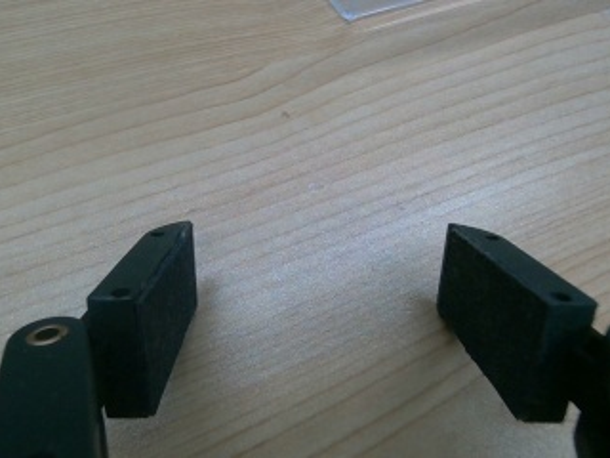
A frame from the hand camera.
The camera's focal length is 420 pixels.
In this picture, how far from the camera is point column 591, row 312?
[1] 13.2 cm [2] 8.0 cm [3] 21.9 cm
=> 2
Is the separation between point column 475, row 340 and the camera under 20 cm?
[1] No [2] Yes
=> 2
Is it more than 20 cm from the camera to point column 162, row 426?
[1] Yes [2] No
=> 2
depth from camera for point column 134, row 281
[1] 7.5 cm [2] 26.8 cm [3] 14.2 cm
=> 1
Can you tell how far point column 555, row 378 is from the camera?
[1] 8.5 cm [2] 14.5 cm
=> 1
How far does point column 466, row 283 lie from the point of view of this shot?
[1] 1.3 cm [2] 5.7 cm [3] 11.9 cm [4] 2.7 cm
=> 3
